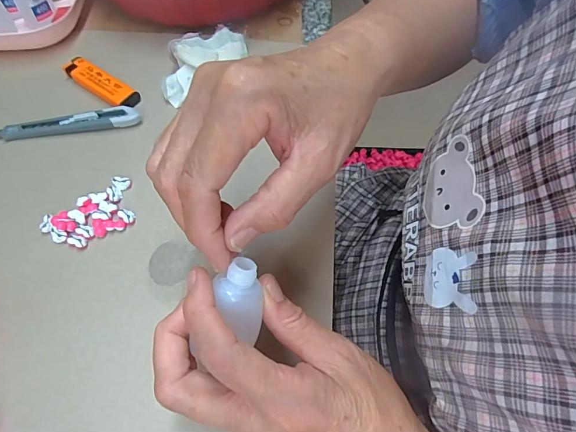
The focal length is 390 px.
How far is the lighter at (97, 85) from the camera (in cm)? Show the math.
Edges: (67, 63), (136, 106)
Physical size ≈ 7.6 cm
Size in the image = √((136 − 67)² + (106 − 63)²) = 81 px
Depth = focal length × physical size / size in the image = 390 × 7.6 / 81 = 36.6 cm
